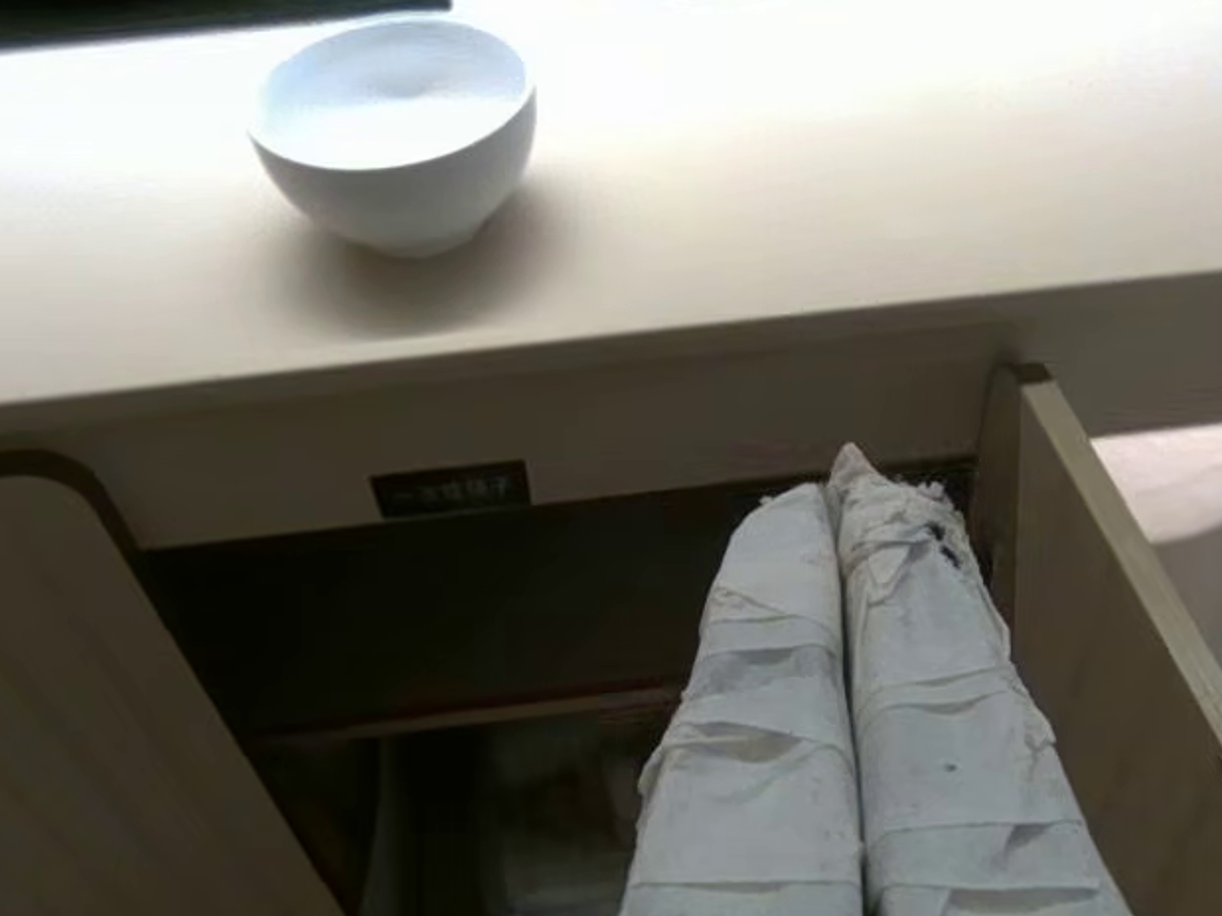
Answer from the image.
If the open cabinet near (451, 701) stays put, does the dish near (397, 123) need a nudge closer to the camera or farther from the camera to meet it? farther
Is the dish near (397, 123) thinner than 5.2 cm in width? no
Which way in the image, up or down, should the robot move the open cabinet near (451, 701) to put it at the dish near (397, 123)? up
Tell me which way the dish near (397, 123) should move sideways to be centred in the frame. right
